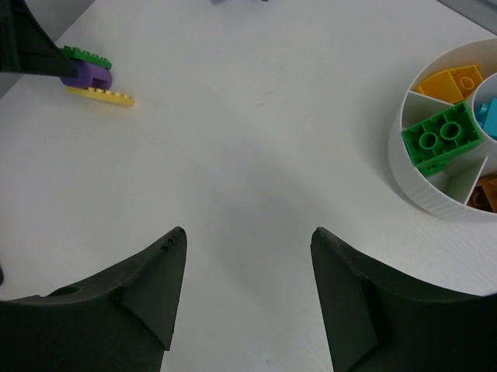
**If the goal is to get the green brick seen at (439, 139) farther from the photo's vertical midline, should I tap its left or right side? Format: JSON**
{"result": "left"}

**Would a gripper starting at the left edge of the image have more or less risk of hitting the green brick seen at (439, 139) than one at the right edge? Format: JSON**
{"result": "less"}

